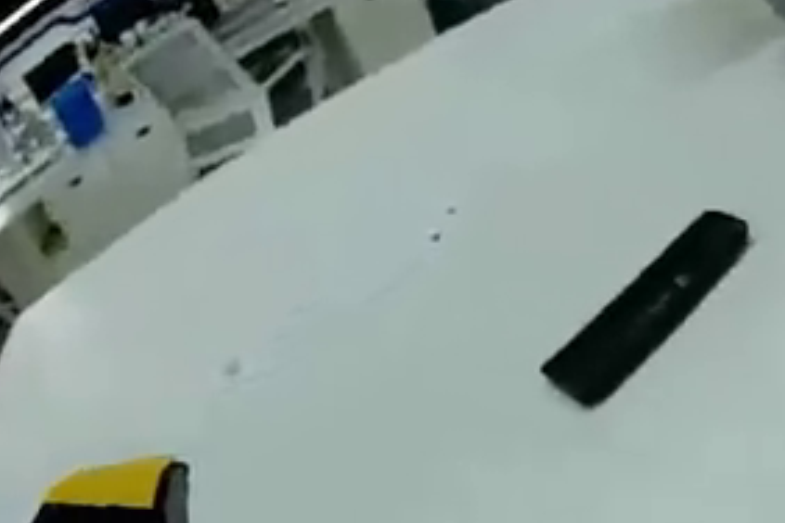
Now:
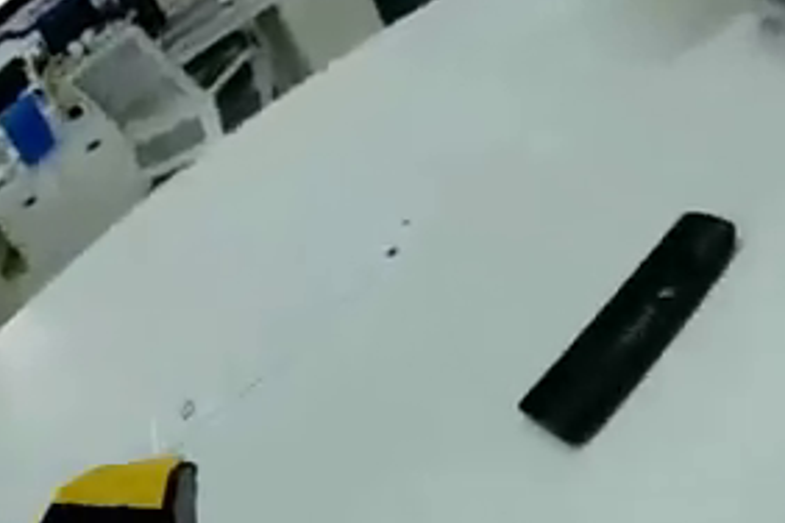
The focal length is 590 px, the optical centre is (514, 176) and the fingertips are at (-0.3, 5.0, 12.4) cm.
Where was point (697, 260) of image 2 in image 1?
[711, 252]
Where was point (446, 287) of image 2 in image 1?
[478, 273]
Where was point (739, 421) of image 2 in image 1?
[740, 395]
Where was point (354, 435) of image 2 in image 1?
[385, 398]
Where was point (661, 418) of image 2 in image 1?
[673, 392]
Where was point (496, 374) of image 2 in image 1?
[519, 345]
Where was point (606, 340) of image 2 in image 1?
[626, 316]
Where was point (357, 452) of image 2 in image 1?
[386, 413]
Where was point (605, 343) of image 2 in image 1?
[625, 319]
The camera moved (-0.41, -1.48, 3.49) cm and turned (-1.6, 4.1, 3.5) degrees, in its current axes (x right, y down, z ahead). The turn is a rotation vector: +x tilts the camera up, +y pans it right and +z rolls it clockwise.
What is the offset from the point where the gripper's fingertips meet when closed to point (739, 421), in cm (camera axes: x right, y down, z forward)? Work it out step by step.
In image 1: (740, 395)
Lens distortion: too large to triangulate
Depth by eye ≈ 23.2 cm
Right of the camera ≈ 10.0 cm
Down from the camera ≈ 10.9 cm
From the fingertips = (right, down, depth) − fingertips = (10.0, 10.9, 23.2) − (-0.3, 5.0, 12.4) = (10.3, 5.9, 10.8) cm
Between the fingers? no
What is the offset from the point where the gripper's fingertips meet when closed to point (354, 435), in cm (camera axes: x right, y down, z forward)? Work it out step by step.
In image 1: (385, 398)
Lens distortion: too large to triangulate
Depth by eye ≈ 30.7 cm
Right of the camera ≈ -9.2 cm
Down from the camera ≈ 14.9 cm
From the fingertips = (right, down, depth) − fingertips = (-9.2, 14.9, 30.7) − (-0.3, 5.0, 12.4) = (-8.9, 9.9, 18.3) cm
Between the fingers? no
